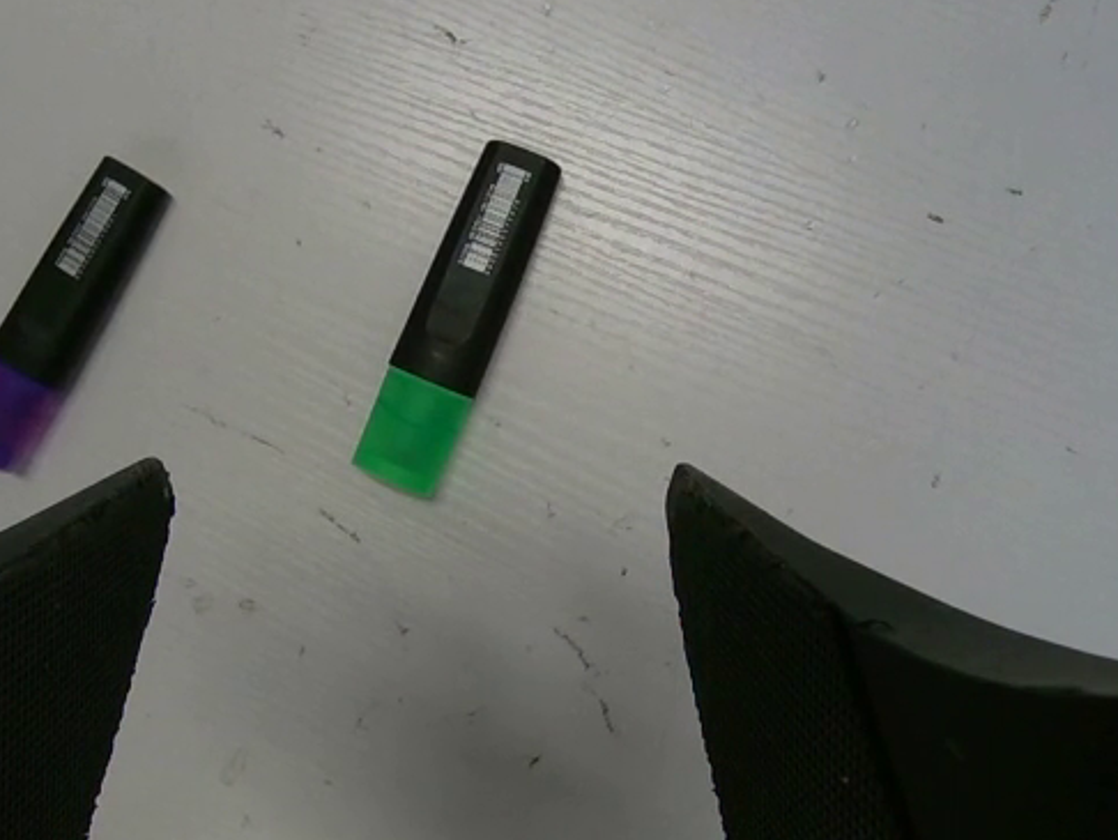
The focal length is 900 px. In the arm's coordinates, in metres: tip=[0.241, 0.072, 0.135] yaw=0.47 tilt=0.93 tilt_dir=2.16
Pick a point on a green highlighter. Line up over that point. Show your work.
Green highlighter: at (458, 318)
Where the gripper would land: (500, 452)
Offset right in the picture ~ -0.011 m
Offset up in the picture ~ 0.038 m
Picture right, in the arm's axes = (cos(yaw), sin(yaw)) = (cos(0.47), sin(0.47)) = (0.892, 0.453)
Picture up, in the arm's axes = (-sin(yaw), cos(yaw)) = (-0.453, 0.892)
Move = offset right * picture right + offset up * picture up = -0.011 * (0.892, 0.453) + 0.038 * (-0.453, 0.892) = (-0.027, 0.029) m
Target = tip + move = (0.241, 0.072) + (-0.027, 0.029) = (0.214, 0.101) m
Distance to move = sqrt((-0.027)**2 + 0.029**2) = 0.040 m
Lined up to begin with (within 0.02 m)? 0.040 >= 0.02, so no
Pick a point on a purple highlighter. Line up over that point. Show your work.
Purple highlighter: at (58, 314)
Where the gripper would land: (500, 452)
Offset right in the picture ~ -0.137 m
Offset up in the picture ~ 0.042 m
Picture right, in the arm's axes = (cos(yaw), sin(yaw)) = (cos(0.47), sin(0.47)) = (0.892, 0.453)
Picture up, in the arm's axes = (-sin(yaw), cos(yaw)) = (-0.453, 0.892)
Move = offset right * picture right + offset up * picture up = -0.137 * (0.892, 0.453) + 0.042 * (-0.453, 0.892) = (-0.141, -0.025) m
Target = tip + move = (0.241, 0.072) + (-0.141, -0.025) = (0.100, 0.047) m
Distance to move = sqrt((-0.141)**2 + (-0.025)**2) = 0.143 m
Lined up to begin with (within 0.02 m)? 0.143 >= 0.02, so no
